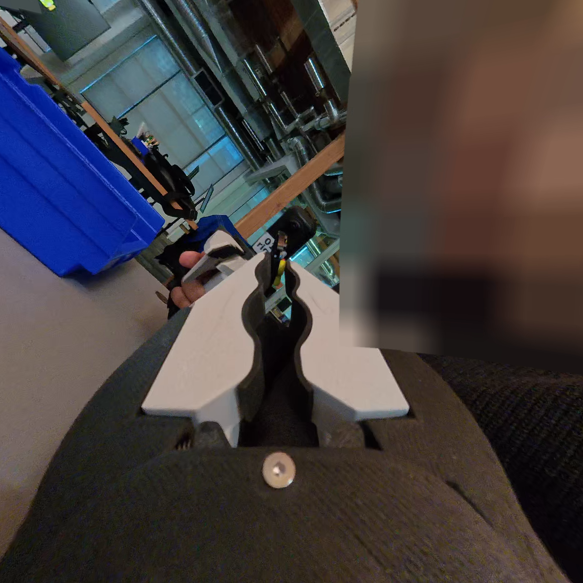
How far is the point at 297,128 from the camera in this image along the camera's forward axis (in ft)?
12.90

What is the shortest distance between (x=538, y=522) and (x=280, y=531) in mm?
199

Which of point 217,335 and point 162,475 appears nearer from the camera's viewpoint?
point 162,475

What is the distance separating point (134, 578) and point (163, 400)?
1.25 inches

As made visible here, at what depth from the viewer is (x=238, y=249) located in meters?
0.26

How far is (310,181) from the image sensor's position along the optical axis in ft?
9.59

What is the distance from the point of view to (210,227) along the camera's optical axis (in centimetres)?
249.5

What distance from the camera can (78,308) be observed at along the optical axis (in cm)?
26.2

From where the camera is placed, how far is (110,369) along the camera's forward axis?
236 mm

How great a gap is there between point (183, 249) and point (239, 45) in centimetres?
338.4

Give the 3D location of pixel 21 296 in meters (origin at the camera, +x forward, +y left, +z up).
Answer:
(0.210, 0.217, -0.004)

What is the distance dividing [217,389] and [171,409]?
0.44 inches

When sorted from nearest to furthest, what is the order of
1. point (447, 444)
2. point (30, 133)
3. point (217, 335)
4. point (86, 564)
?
point (86, 564) → point (447, 444) → point (217, 335) → point (30, 133)

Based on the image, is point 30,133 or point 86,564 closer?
point 86,564

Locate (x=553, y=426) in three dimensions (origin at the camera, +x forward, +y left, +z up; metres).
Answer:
(0.172, -0.157, -0.081)

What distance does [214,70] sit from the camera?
4.42 metres

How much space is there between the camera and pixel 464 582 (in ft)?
0.13

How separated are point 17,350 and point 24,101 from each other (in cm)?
21.4

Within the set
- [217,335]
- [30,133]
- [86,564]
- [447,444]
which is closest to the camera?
[86,564]

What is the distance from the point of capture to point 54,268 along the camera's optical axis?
0.27 meters

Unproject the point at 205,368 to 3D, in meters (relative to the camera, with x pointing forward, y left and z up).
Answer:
(0.074, 0.024, -0.021)

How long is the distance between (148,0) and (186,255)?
273.10 inches

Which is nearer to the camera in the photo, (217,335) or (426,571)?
(426,571)
